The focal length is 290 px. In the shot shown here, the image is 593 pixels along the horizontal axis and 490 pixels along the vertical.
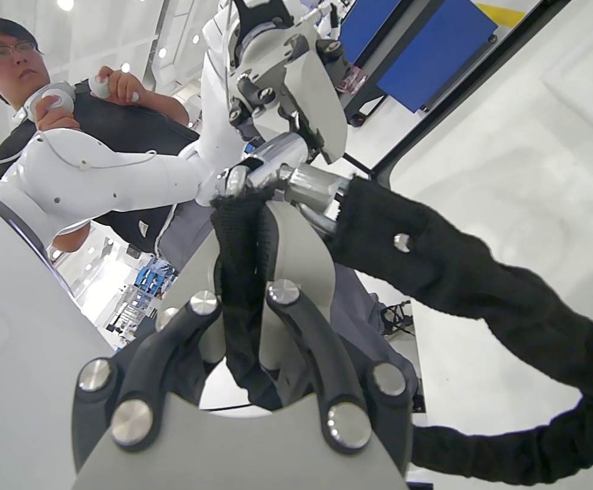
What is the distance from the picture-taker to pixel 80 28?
3289 mm

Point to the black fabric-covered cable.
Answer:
[480,280]

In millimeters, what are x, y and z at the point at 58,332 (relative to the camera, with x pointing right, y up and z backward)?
(-199, -75, -217)

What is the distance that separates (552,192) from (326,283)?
393mm

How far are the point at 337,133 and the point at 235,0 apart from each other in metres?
0.156

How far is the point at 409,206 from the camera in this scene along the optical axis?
0.132 meters

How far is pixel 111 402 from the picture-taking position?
63 mm

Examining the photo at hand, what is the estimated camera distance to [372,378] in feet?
0.248

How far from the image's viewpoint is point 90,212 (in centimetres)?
31.9

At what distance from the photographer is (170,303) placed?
0.086 metres

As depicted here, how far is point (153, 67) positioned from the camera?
4969 millimetres

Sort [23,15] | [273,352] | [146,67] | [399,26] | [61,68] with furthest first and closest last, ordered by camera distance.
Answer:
[146,67], [61,68], [23,15], [399,26], [273,352]

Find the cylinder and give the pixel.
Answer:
(293, 165)

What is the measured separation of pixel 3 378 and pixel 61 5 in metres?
4.848

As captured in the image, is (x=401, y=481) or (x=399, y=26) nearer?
(x=401, y=481)

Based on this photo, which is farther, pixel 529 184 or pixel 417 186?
pixel 417 186

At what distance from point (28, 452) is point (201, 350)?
0.230 meters

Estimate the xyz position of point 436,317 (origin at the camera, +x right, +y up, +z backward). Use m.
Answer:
(0.183, -0.096, -0.410)

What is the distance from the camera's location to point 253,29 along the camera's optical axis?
22.2cm
